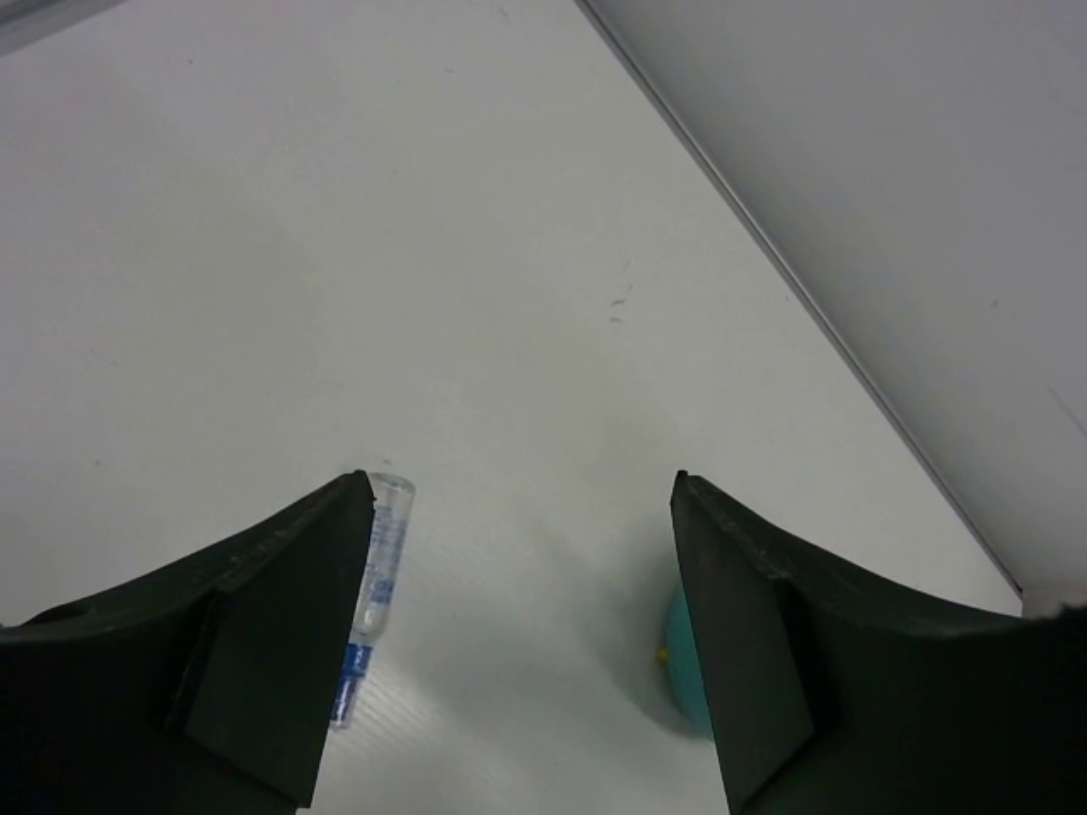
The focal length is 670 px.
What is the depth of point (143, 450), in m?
0.324
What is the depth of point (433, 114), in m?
0.481
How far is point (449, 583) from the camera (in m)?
0.404
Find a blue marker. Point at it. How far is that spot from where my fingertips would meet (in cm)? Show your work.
Where the fingertips would meet: at (519, 491), depth ~ 14.9 cm
Blue marker: at (377, 579), depth ~ 37.4 cm
Forward = object depth - fingertip depth = 37.4 - 14.9 = 22.5 cm
Right of the fingertips ~ -9.0 cm
Down from the fingertips ~ 7.8 cm
Total distance = sqrt(forward**2 + right**2 + down**2) = sqrt(22.5**2 + (-9.0)**2 + 7.8**2) = 25.5 cm
